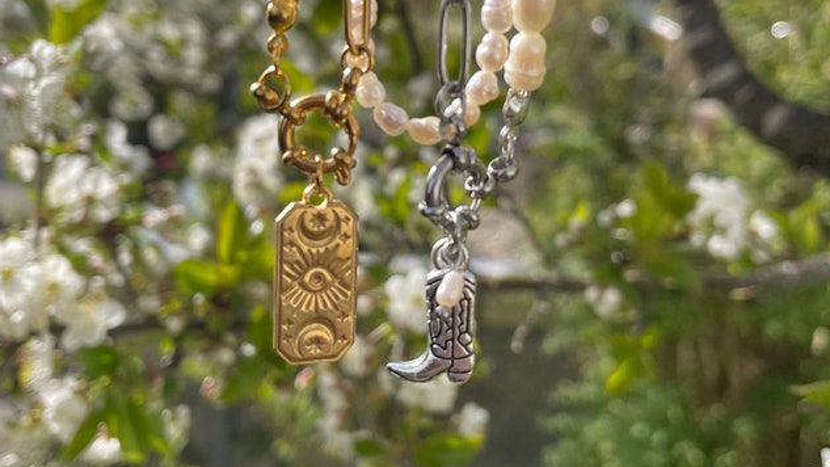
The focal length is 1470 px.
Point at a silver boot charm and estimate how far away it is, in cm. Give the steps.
Pixel: (445, 332)
Opposite edges: (430, 379), (462, 270)
Size in the image = sqrt((462 - 430)^2 + (379 - 270)^2) = 114 px
Actual size: about 1.6 cm
Distance from the camera = focal length * actual size / size in the image = 1470 * 1.6 / 114 = 20.6 cm
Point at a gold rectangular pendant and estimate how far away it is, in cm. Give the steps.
Pixel: (315, 281)
Opposite edges: (310, 361), (319, 203)
Size in the image = sqrt((319 - 310)^2 + (361 - 203)^2) = 158 px
Actual size: about 2.2 cm
Distance from the camera = focal length * actual size / size in the image = 1470 * 2.2 / 158 = 20.5 cm
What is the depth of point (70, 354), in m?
0.296
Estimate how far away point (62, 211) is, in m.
0.306
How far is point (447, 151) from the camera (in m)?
0.206
